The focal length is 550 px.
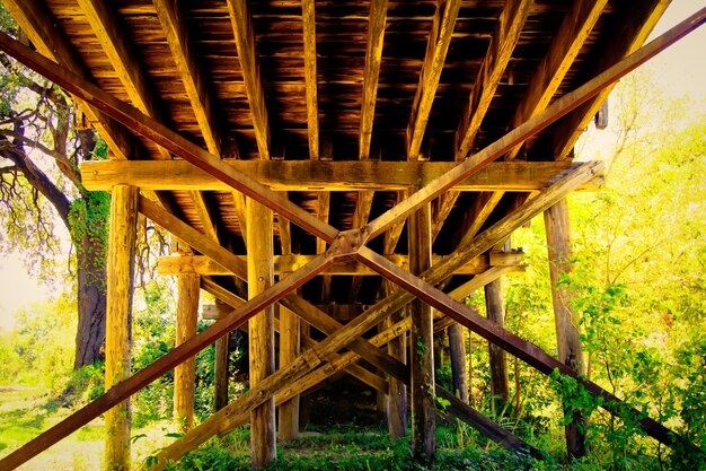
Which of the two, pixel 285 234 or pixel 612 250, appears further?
pixel 612 250

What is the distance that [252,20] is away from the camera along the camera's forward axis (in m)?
4.23

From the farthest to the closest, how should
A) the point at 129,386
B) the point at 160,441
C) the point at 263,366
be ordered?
the point at 160,441 → the point at 263,366 → the point at 129,386

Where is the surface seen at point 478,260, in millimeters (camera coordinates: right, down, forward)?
(2065, 407, 8984)

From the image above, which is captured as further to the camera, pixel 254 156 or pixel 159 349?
pixel 159 349

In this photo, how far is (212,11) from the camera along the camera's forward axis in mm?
4145

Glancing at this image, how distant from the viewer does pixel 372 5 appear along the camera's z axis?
12.1 feet

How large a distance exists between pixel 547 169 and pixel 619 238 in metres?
4.52

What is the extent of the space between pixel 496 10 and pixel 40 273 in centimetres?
1508

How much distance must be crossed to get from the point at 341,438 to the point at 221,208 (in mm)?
4881

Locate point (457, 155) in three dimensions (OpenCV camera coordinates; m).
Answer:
(1.08, -0.83, 5.65)

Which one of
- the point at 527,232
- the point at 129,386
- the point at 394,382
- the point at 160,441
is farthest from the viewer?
the point at 527,232

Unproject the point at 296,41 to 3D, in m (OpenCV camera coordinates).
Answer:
(-0.47, -1.59, 4.49)

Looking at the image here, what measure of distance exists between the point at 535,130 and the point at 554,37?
3.20 ft

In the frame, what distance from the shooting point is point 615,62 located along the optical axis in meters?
4.47

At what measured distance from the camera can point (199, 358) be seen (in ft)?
48.4

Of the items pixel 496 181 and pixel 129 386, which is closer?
pixel 129 386

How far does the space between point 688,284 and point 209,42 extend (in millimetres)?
8670

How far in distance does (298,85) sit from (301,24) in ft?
2.50

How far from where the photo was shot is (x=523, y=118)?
5.22 metres

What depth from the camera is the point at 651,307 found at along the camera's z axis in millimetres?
6773

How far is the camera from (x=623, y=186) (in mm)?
10578

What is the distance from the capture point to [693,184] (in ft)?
38.3
